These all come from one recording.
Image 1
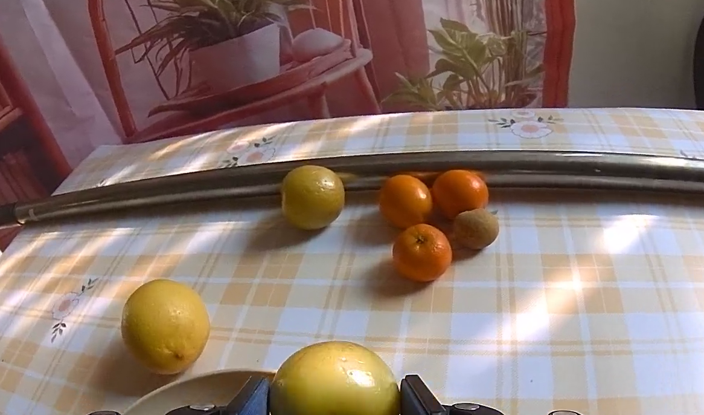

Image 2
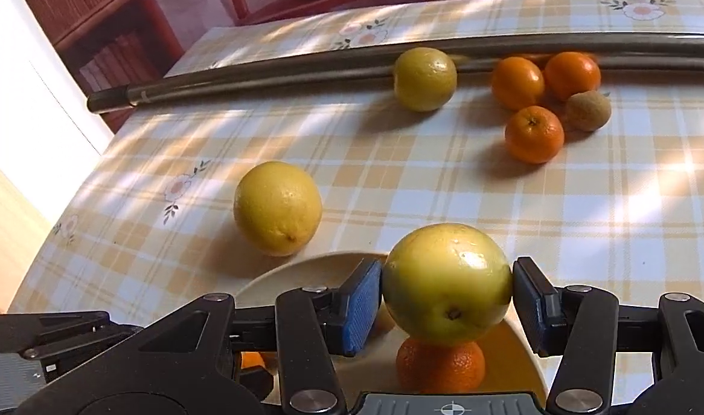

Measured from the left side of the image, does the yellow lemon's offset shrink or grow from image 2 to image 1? Shrink.
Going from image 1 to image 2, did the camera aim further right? No.
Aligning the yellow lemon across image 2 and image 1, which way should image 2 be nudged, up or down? Down.
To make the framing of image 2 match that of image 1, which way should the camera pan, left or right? Right.
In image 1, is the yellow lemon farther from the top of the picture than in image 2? Yes.
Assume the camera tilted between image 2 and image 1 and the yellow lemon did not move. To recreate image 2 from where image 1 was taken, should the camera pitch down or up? Down.
